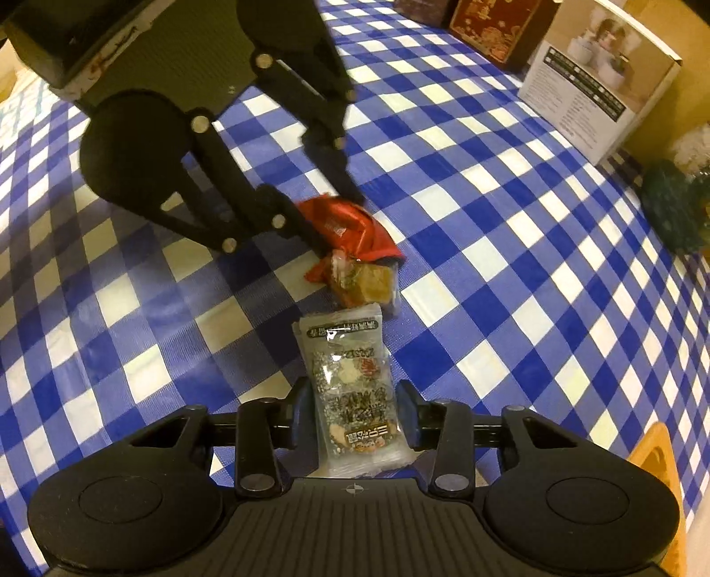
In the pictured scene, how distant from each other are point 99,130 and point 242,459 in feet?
0.350

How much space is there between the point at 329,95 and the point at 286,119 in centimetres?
10.6

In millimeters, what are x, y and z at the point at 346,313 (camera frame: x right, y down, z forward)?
(-2, 3, 147)

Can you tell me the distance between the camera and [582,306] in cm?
20.6

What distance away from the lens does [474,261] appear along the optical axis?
202 millimetres

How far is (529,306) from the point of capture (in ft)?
0.644

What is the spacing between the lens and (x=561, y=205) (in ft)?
0.795

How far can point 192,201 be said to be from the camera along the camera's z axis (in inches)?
4.32

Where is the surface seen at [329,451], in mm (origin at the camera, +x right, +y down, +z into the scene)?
(-8, 55, 118)

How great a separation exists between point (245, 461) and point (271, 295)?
0.117 metres

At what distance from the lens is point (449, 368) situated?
6.77 inches

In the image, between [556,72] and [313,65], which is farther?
[556,72]

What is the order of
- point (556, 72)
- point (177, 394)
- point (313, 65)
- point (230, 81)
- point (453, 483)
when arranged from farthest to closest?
point (556, 72)
point (177, 394)
point (313, 65)
point (230, 81)
point (453, 483)

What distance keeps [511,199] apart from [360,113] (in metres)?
0.139

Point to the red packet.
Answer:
[350, 221]

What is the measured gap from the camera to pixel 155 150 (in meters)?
0.091

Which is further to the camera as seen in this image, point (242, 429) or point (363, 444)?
point (363, 444)

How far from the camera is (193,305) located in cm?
16.2
